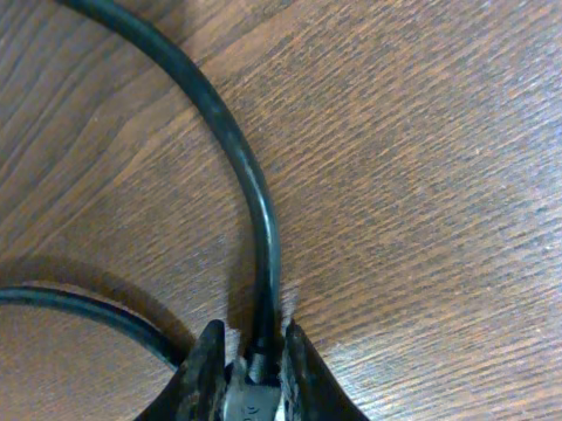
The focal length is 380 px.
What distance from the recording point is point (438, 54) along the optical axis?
75 mm

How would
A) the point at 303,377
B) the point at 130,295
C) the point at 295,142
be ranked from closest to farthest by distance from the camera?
the point at 303,377 < the point at 295,142 < the point at 130,295

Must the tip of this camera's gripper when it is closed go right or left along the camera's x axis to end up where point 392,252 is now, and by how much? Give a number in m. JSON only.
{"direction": "right", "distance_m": 0.031}

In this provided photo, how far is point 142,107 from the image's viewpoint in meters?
0.10

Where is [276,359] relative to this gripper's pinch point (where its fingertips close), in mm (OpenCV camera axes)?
(4, 4, 3)

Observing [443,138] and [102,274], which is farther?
[102,274]

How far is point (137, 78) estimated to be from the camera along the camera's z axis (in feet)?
0.30

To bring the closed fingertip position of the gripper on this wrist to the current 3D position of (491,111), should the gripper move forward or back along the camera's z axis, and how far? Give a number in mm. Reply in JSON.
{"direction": "back", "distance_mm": 19}

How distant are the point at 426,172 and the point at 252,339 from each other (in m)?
0.06

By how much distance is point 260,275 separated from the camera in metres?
0.10

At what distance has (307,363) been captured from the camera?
0.07 m

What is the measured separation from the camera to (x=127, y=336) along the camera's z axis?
119 millimetres

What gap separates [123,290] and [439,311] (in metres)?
0.09

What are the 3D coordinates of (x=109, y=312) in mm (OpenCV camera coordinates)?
(-52, 31, 113)

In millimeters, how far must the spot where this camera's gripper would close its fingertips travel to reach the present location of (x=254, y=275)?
18

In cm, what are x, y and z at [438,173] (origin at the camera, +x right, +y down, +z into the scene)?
(3.3, -0.8, 8.1)

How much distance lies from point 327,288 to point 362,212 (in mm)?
22

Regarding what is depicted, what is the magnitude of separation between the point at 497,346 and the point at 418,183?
0.04 metres

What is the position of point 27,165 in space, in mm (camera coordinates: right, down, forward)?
(-77, -14, 110)

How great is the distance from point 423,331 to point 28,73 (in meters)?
0.12

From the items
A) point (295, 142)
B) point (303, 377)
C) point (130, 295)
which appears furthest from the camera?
point (130, 295)

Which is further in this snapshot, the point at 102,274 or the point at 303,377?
the point at 102,274

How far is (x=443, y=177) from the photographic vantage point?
0.08m

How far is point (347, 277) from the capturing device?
0.09m

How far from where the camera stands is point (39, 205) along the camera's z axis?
11.4 centimetres

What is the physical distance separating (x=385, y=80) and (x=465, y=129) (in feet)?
0.06

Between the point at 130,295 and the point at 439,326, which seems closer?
the point at 439,326
